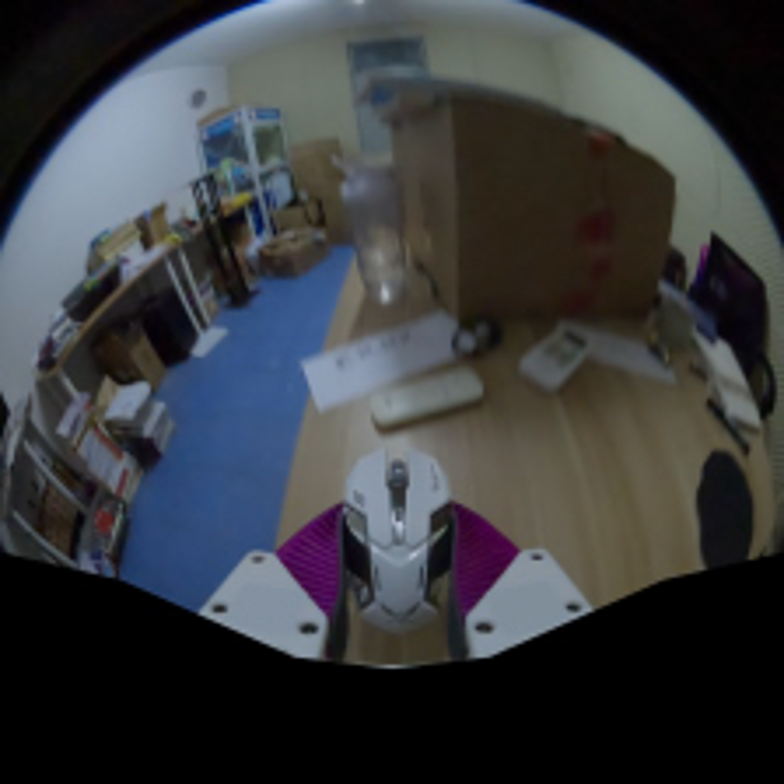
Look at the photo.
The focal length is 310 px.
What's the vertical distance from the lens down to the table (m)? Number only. 0.249
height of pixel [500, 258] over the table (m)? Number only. 0.104
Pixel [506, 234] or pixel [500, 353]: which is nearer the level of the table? pixel [500, 353]
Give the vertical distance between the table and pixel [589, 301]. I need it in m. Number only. 0.033
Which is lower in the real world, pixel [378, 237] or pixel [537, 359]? pixel [537, 359]
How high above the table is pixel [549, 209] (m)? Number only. 0.175
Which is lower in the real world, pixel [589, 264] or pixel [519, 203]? pixel [589, 264]
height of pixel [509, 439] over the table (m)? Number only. 0.000
